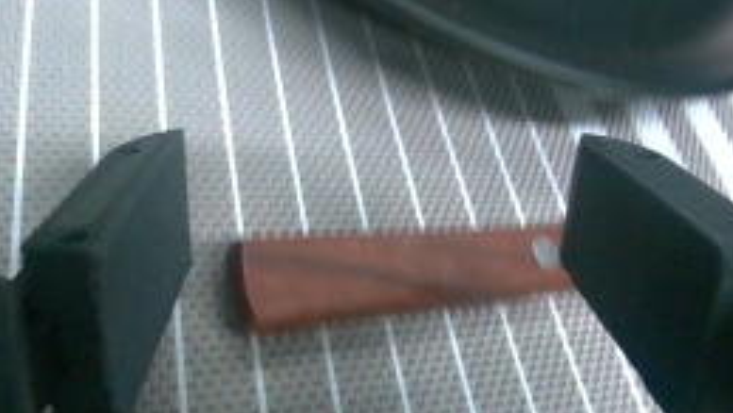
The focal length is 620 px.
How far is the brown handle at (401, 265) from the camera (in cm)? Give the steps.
Physical size ~ 1.3 cm
Edge pixels: (399, 236), (406, 309)
Size in pixels = sqrt((406 - 399)**2 + (309 - 236)**2) = 73 px
Depth = focal length * physical size / size in pixels = 620 * 1.3 / 73 = 11.0 cm
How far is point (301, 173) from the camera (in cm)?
12.7
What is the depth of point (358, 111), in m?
0.141
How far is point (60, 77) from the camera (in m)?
0.122
